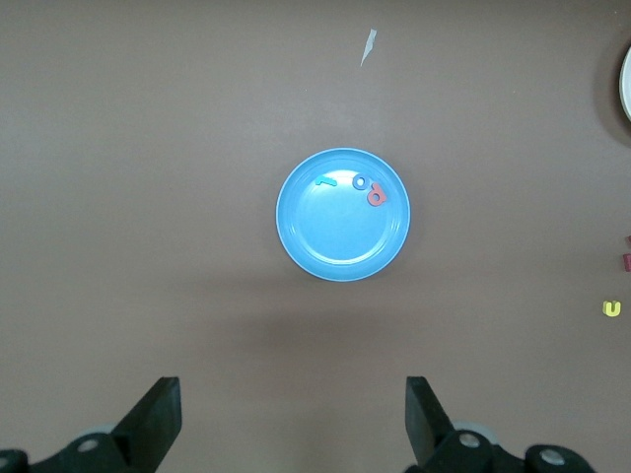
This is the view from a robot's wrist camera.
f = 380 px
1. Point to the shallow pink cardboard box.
No shallow pink cardboard box in view, so I can't say.
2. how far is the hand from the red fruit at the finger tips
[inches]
I'd need a view that shows the red fruit, and this one doesn't.
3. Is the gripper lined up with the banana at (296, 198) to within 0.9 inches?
No banana in view, so I can't say.
